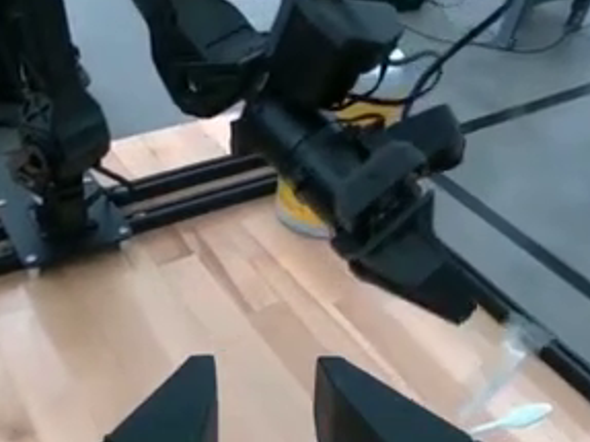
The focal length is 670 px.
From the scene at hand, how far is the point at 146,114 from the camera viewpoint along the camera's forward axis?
2557 millimetres

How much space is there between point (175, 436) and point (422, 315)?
676mm

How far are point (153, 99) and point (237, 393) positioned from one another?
7.224 ft

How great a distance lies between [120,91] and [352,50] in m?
2.408

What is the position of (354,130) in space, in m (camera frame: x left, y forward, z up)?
(-0.038, 0.466, 0.060)

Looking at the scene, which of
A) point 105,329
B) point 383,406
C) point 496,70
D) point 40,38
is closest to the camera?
point 383,406

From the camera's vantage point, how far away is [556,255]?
7.444 ft

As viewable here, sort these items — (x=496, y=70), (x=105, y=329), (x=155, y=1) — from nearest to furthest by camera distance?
(x=155, y=1) < (x=105, y=329) < (x=496, y=70)

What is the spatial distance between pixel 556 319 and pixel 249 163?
146.1 centimetres

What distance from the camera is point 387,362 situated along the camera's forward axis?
0.667 metres

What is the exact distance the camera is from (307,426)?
0.593 meters

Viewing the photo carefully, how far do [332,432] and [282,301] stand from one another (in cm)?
61.8

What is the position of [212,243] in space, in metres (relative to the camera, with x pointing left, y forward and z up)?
(0.097, 0.767, -0.027)

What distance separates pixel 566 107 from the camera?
121.77 inches

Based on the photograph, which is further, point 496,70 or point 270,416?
point 496,70

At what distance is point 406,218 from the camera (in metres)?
0.426

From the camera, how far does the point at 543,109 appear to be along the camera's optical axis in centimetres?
304.8

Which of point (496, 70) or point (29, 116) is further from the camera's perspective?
point (496, 70)

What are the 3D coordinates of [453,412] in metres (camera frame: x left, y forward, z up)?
(-0.146, 0.632, -0.179)

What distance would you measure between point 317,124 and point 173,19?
0.416 feet

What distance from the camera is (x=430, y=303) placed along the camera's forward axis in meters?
0.435

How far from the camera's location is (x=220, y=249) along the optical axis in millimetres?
760
